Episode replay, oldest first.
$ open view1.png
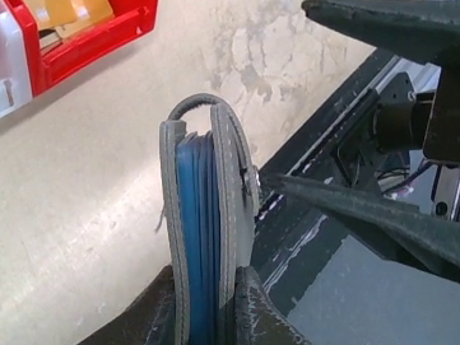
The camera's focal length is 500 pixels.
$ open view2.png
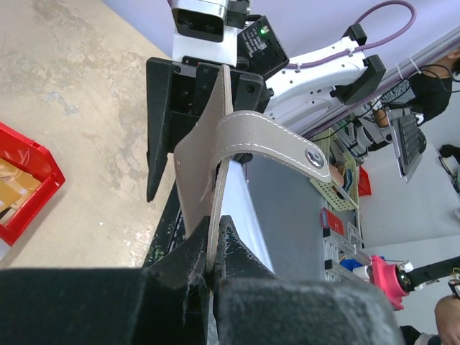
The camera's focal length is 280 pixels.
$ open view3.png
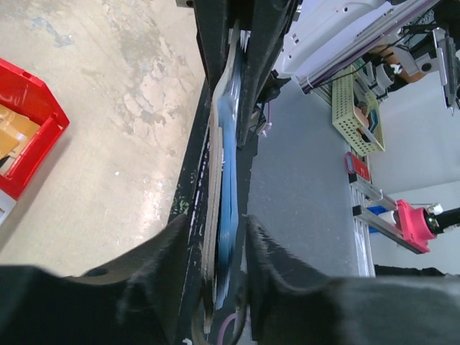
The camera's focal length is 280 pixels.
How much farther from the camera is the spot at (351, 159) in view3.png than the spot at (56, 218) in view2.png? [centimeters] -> 46.2 centimeters
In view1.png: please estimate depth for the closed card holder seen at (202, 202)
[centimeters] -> 11.8 centimeters
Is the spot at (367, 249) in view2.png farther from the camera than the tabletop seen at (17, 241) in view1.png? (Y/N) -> Y
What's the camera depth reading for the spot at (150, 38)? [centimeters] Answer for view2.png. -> 80.3 centimeters
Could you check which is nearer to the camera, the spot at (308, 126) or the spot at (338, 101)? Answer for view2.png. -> The spot at (338, 101)
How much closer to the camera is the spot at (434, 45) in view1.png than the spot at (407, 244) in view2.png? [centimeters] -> 238.1 centimeters
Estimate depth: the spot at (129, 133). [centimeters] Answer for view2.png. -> 59.9 centimeters
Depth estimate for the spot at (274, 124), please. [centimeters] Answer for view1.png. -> 55.2 centimeters
